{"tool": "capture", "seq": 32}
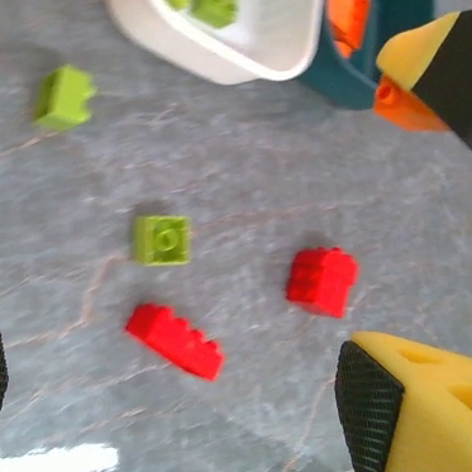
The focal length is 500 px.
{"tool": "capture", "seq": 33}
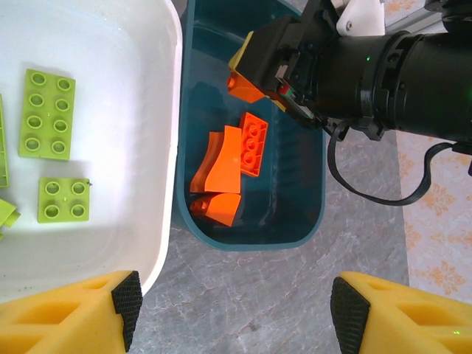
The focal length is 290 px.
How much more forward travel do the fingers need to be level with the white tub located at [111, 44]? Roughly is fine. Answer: 20 cm
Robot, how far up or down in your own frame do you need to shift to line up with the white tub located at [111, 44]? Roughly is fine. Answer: up by 7 cm
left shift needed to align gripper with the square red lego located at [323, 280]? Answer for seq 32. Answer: nope
